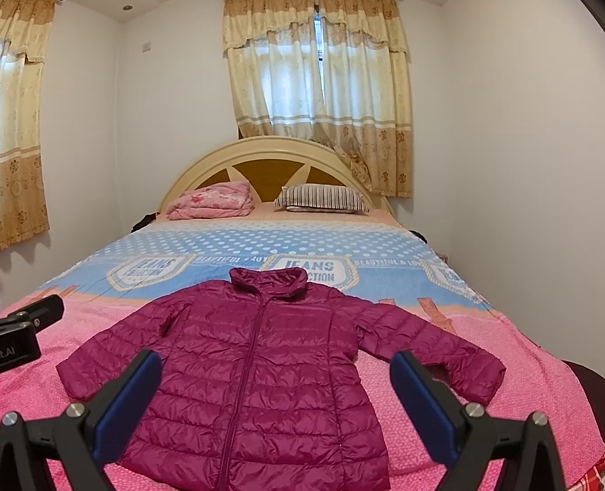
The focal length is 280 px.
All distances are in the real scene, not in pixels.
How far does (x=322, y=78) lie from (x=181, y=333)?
2.11 metres

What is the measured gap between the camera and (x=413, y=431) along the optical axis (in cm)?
31.3

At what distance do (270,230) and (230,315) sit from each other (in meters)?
0.85

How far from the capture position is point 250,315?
1.869ft

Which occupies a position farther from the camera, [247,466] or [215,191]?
[215,191]

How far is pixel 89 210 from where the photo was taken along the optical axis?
1.77m

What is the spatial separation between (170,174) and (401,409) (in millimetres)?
2378

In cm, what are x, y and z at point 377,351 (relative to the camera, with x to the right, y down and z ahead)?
(14.9, 20.0, 49.0)

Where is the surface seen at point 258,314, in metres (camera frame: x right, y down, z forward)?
(-0.097, 0.151, 0.583)

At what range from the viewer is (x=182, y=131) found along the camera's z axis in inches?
80.38

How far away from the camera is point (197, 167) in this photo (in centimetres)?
208.8

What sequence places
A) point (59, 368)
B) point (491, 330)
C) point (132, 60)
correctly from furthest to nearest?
1. point (132, 60)
2. point (491, 330)
3. point (59, 368)

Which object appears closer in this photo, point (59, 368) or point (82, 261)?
point (59, 368)

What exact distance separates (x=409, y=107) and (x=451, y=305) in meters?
1.80

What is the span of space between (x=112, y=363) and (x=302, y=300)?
460 mm

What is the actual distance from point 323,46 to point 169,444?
2455 mm

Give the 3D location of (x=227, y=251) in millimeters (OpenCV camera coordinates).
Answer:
(-303, 20, 1079)

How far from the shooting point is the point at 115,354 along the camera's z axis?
1.393ft

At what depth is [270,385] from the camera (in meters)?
0.39

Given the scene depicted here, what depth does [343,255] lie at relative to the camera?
1046mm

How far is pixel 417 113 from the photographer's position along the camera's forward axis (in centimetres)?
193.5

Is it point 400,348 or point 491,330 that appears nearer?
point 400,348

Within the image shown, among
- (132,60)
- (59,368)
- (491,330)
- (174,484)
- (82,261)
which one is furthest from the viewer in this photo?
(132,60)
